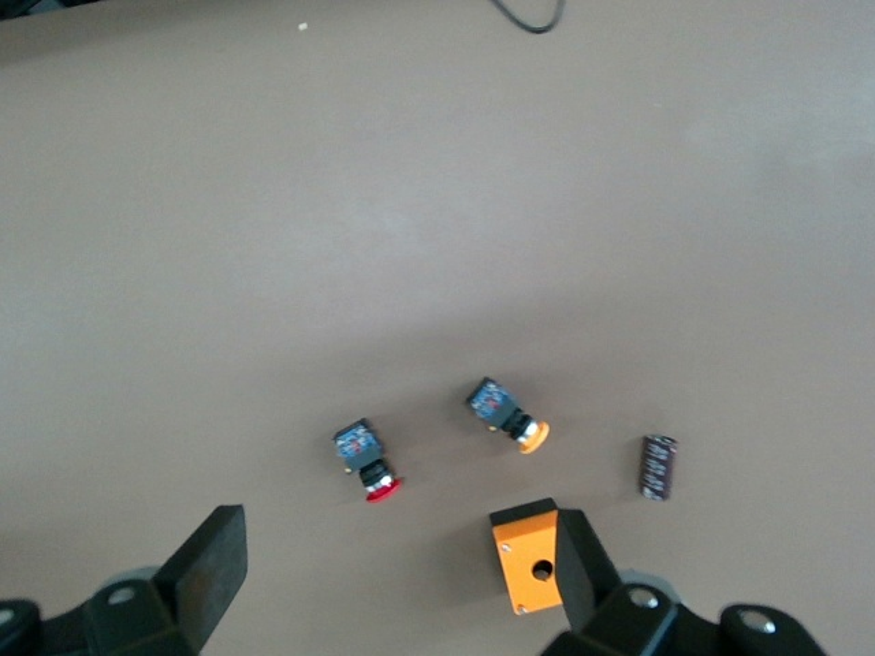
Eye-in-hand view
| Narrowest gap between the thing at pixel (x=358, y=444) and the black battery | 25.1 centimetres |
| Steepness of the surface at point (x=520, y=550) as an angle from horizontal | 4° |
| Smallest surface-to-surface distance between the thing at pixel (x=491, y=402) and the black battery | 10.9 centimetres |
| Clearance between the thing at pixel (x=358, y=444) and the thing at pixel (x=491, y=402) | 9.4 centimetres |
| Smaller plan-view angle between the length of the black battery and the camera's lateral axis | 85° |
